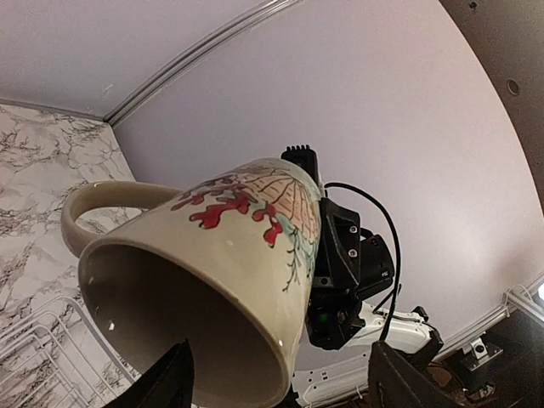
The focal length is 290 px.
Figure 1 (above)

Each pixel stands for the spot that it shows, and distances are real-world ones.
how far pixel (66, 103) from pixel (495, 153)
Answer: 105.4 centimetres.
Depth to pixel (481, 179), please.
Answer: 60.5 centimetres.
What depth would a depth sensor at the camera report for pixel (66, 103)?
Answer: 49.7 centimetres.
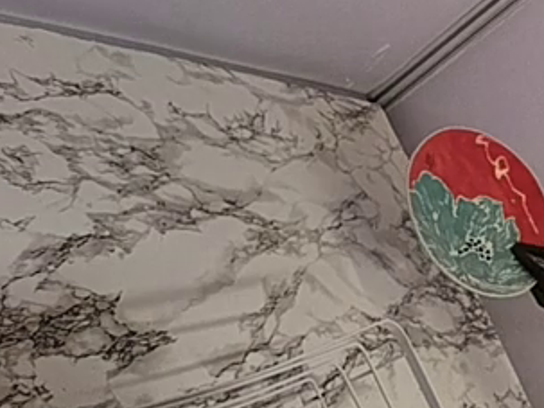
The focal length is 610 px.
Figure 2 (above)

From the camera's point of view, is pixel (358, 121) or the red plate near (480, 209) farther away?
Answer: Pixel (358, 121).
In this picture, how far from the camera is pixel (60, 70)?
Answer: 54.3 centimetres.
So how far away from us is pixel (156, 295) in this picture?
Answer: 49.0 centimetres.
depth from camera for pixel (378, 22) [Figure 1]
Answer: 58.4 centimetres.
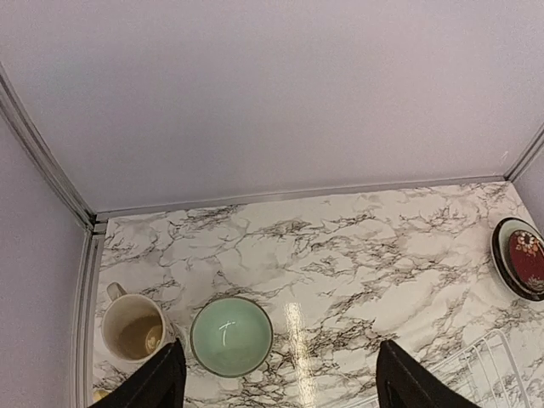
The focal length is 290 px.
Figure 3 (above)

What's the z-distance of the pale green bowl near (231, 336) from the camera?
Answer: 42.9 centimetres.
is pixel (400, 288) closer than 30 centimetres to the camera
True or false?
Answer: False.
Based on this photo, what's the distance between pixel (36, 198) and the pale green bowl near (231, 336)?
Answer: 43.5 centimetres.
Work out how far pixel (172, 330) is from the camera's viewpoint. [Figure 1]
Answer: 11.8 centimetres.
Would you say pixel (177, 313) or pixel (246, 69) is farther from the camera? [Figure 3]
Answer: Pixel (177, 313).
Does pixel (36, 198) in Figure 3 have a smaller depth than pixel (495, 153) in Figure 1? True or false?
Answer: True.
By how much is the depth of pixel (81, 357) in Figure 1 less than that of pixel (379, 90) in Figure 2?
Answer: 71.1 centimetres.
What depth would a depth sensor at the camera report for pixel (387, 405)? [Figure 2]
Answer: 60.4 centimetres.
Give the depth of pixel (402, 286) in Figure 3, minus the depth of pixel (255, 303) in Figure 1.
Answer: 42.3 centimetres.
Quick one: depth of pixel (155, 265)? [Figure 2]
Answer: 50.7 centimetres.
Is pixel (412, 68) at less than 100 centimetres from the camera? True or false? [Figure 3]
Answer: True.
